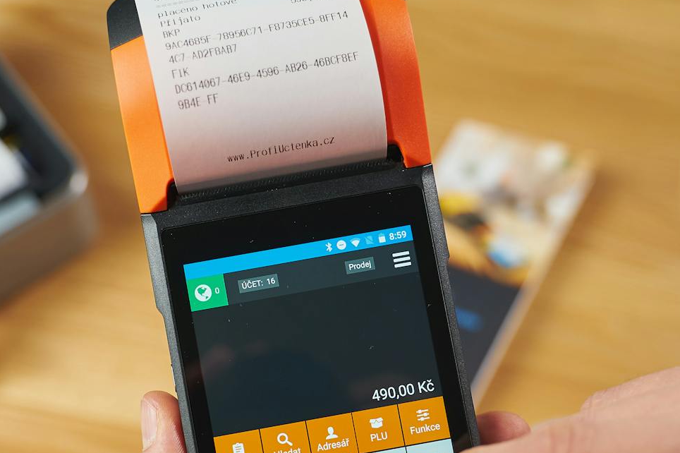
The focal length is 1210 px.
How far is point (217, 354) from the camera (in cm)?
32.2
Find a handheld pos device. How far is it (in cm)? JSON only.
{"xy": [317, 359], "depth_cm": 32.4}
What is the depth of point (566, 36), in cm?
49.1
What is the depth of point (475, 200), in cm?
45.4
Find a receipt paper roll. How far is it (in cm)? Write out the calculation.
Position in the image: (263, 72)
Edge pixels: (147, 53), (379, 94)
Size in pixels = √((379 − 147)² + (94 − 53)²) = 236 px
True size ≈ 5.9 cm
Depth = focal length × true size ÷ size in pixels = 1210 × 5.9 ÷ 236 = 30.2 cm
